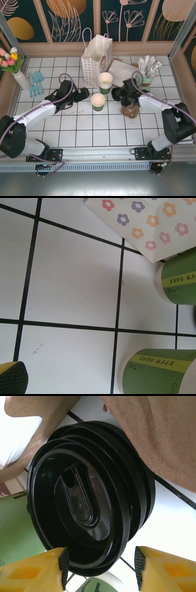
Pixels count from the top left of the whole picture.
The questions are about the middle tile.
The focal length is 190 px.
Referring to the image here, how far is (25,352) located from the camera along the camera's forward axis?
0.176 m

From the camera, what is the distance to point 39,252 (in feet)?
0.629

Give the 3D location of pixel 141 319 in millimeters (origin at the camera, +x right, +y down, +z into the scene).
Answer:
(54, 29, 237)

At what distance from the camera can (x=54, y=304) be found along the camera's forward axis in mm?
192

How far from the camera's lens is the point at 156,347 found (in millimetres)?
243

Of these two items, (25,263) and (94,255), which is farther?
(94,255)

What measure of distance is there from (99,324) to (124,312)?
0.035 meters

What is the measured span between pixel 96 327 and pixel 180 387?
105mm

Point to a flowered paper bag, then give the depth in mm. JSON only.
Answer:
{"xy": [177, 211], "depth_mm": 178}

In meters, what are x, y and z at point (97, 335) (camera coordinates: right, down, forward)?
(-0.001, 0.042, 0.208)

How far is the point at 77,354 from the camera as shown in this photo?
0.196m

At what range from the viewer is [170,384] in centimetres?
13.7

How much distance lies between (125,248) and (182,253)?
0.226 ft

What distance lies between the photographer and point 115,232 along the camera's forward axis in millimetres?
234

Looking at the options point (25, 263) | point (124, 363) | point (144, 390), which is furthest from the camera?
point (124, 363)

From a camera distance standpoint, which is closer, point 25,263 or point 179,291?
point 25,263

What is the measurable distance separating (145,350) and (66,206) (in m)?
0.177

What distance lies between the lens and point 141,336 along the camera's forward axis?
9.22 inches
